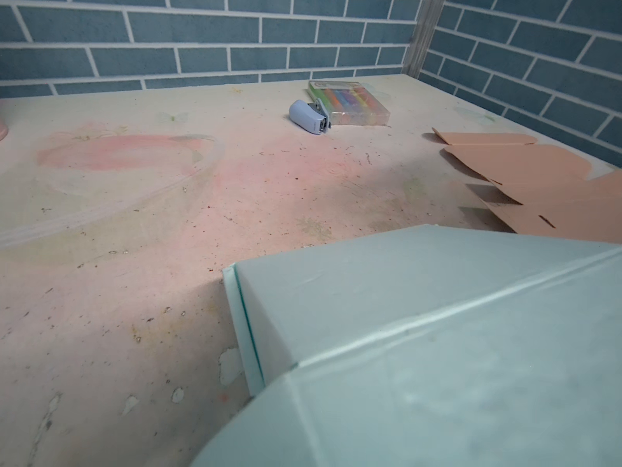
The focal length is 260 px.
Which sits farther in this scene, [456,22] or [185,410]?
[456,22]

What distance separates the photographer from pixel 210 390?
0.14 m

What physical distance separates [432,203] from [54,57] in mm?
559

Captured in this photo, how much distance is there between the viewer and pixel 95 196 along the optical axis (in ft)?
0.77

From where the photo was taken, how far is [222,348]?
0.15 m

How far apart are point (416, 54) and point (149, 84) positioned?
0.65 m

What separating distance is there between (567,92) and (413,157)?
39.5 centimetres

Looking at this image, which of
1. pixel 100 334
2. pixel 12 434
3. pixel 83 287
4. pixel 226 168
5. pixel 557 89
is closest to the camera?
pixel 12 434

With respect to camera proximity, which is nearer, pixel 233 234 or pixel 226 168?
pixel 233 234

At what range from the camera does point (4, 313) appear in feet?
0.48

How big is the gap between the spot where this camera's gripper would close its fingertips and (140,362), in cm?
10.7

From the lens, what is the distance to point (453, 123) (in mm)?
506

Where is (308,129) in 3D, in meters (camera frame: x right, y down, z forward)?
(-0.005, -0.138, 0.393)

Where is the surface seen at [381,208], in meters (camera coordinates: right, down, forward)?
(0.073, -0.022, 0.284)

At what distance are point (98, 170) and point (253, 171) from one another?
15.9cm

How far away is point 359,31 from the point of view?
632mm

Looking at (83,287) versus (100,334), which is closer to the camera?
(100,334)

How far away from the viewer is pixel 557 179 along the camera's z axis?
1.277ft

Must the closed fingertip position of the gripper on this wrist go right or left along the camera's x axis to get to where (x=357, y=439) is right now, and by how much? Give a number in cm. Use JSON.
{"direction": "right", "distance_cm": 1.8}

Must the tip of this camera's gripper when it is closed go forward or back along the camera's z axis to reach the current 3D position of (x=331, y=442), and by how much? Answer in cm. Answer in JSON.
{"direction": "back", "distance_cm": 3.3}

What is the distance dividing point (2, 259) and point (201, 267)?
0.465ft

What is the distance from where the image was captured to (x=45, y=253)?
18.4 cm

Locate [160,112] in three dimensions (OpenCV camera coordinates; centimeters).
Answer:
(-21.9, -16.2, 37.7)

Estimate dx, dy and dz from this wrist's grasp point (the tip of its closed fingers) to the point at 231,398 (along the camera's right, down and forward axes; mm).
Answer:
(-37, 27, 46)

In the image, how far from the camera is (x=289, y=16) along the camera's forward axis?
53.2 cm

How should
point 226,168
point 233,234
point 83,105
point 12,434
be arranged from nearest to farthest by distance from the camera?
point 12,434, point 233,234, point 226,168, point 83,105

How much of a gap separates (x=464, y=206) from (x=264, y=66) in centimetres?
46.5
